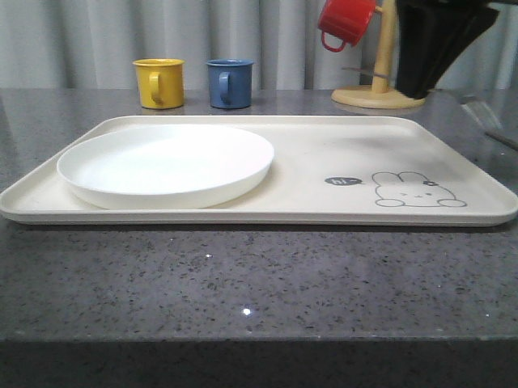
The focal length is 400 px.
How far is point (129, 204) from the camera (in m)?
0.274
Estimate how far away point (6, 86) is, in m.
0.778
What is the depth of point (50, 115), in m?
0.794
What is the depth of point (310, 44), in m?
0.807
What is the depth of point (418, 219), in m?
0.266
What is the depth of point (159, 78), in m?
0.587
